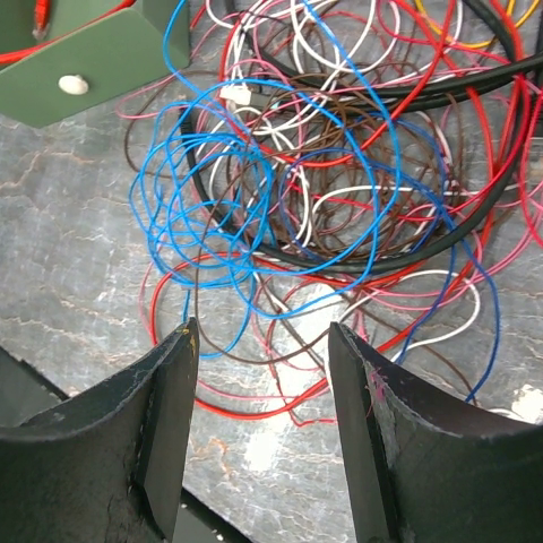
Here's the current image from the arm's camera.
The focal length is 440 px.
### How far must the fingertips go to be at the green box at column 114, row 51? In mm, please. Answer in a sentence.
The green box sits 277 mm from the gripper's fingertips.

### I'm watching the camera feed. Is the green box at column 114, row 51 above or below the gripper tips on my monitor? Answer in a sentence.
The green box at column 114, row 51 appears above the gripper tips in the image.

